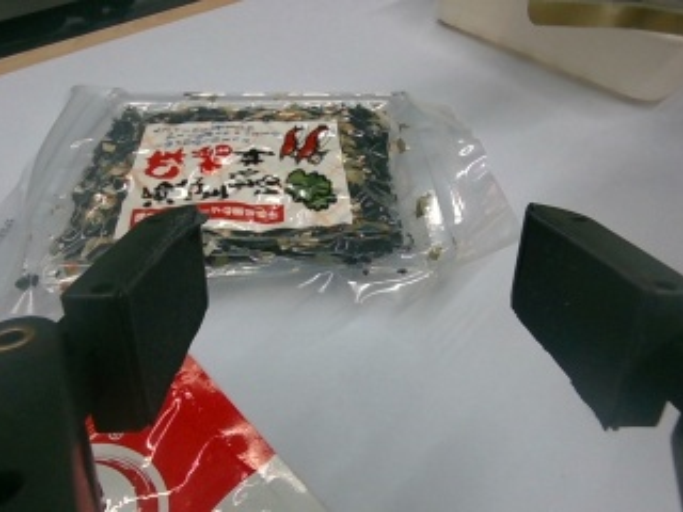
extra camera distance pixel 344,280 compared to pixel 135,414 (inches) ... 5.5
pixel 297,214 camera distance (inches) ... 9.3
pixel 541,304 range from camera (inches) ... 3.9
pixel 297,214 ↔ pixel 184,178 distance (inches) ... 2.7
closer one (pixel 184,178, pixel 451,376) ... pixel 451,376
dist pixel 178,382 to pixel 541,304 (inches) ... 5.9
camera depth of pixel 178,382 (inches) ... 7.5
